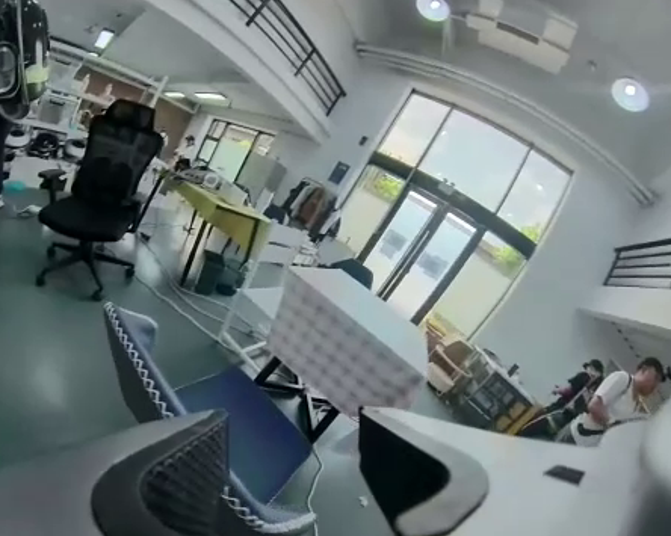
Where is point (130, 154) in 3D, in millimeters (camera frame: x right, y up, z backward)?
(-1274, 797, -1080)

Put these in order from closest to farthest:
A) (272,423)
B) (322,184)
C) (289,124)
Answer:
(272,423), (322,184), (289,124)

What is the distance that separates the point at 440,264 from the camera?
414.3 cm

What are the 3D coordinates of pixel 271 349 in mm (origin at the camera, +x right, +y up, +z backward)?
(-288, -370, -963)

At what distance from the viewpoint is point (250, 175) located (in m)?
4.971

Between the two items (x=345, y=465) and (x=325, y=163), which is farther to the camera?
(x=325, y=163)

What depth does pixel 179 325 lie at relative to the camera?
1.208 metres

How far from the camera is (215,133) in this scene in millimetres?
5675

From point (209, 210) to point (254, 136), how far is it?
526.2 centimetres

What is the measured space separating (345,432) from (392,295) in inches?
133.44

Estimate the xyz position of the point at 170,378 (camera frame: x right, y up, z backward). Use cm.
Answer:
(-80.6, -53.0, -85.8)

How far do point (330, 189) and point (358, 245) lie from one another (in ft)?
4.212

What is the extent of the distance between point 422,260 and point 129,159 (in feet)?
14.311

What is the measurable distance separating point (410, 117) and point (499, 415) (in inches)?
213.98

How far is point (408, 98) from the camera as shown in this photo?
4464mm

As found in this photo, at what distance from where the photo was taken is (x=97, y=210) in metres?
0.960

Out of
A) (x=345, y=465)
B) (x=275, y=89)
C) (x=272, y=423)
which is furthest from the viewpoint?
(x=275, y=89)

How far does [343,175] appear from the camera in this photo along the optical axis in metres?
4.624

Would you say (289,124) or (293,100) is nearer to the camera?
(293,100)

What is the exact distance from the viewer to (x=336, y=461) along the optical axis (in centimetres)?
97.6

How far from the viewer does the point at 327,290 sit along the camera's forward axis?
965mm

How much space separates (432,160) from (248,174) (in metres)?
3.942

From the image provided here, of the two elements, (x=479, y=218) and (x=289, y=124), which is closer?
(x=479, y=218)
